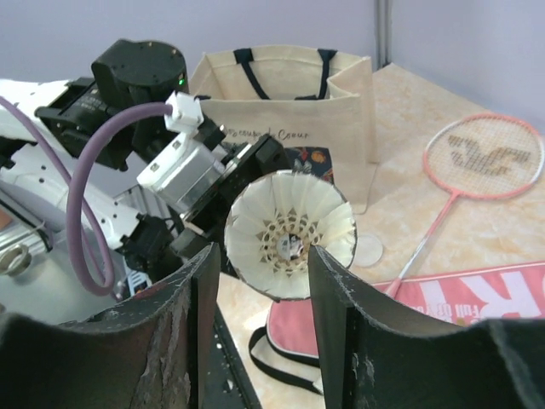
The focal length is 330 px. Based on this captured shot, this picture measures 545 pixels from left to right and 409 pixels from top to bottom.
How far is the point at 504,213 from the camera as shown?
22.24 inches

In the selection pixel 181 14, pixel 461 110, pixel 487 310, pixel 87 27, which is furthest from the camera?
pixel 461 110

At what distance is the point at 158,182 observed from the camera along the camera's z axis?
0.663ft

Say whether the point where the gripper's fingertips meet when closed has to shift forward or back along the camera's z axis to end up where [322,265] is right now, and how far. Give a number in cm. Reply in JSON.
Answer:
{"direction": "back", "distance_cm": 3.2}

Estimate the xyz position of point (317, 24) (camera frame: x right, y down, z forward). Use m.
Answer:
(0.110, -0.450, 0.815)

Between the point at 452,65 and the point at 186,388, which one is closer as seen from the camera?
the point at 186,388

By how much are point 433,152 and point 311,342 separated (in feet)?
1.499

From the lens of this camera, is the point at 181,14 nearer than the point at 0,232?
Yes

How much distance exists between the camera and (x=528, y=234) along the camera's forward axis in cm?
53.2

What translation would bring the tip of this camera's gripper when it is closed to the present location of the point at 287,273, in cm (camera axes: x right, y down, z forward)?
(1.2, 1.5, 2.6)

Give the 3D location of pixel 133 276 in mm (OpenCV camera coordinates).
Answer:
(-288, 143, 687)

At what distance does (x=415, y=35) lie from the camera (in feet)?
2.693

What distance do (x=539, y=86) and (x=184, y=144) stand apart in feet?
2.351

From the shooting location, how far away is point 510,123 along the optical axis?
0.682m

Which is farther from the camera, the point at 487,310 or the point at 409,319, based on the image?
the point at 487,310

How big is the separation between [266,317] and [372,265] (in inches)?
7.85

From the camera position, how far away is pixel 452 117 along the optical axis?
0.737 metres

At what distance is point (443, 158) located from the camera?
2.204 feet

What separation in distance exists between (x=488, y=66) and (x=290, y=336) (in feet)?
2.213

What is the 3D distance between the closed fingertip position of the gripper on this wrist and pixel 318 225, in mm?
41

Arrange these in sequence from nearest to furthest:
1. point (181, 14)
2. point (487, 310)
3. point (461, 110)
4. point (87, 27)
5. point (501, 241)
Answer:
point (487, 310) → point (501, 241) → point (87, 27) → point (181, 14) → point (461, 110)

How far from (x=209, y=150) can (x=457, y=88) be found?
0.794 metres

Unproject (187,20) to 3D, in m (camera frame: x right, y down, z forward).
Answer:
(-0.174, -0.384, 0.682)

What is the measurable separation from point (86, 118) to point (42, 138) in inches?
2.94

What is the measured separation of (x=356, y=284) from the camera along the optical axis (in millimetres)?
99

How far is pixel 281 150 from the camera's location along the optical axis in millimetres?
265

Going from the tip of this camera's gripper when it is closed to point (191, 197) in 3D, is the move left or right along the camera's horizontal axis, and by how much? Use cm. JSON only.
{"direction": "left", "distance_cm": 4.7}
